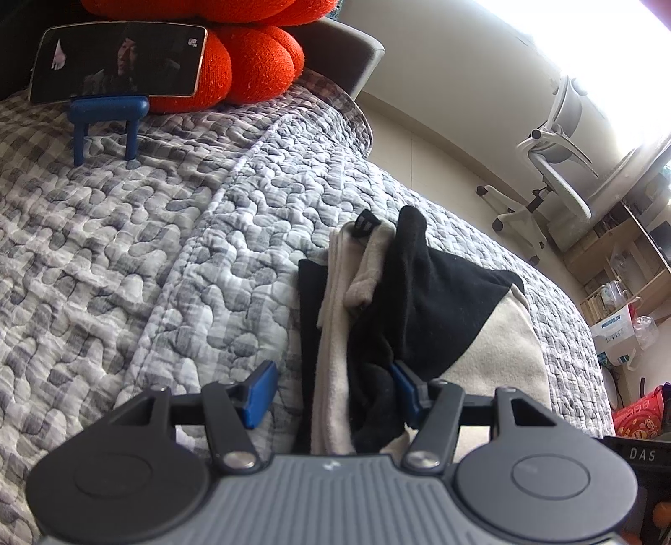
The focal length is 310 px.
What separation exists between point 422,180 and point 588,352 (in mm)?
1265

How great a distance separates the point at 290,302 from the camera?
195 mm

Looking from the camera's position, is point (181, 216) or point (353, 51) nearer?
point (181, 216)

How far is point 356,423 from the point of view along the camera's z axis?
0.13 meters

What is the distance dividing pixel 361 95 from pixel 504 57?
1019 mm

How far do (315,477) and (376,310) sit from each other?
10.9 cm

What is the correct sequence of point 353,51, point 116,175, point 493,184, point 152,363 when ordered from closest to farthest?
point 152,363, point 116,175, point 353,51, point 493,184

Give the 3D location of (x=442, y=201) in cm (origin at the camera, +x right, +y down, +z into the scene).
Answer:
(54.4, -45.7, 141.3)

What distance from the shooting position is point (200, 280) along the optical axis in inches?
7.13

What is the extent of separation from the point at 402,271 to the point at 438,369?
2.44 inches

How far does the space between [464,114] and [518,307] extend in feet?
6.70

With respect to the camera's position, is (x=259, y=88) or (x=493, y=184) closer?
(x=259, y=88)

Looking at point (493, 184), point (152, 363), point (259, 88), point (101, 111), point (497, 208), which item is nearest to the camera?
point (152, 363)

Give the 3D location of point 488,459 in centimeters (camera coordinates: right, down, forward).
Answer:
(3.5, 3.7, 5.7)

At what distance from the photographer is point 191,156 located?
0.787ft

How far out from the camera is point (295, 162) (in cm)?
29.6

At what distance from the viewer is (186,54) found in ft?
0.66

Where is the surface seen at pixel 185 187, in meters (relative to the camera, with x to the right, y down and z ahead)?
(-0.122, -0.090, 0.231)

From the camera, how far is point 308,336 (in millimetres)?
182

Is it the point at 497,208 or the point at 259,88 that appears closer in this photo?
the point at 259,88

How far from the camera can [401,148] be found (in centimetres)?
160.6

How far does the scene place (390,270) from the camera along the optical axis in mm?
162

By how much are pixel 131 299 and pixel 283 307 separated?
9.7cm
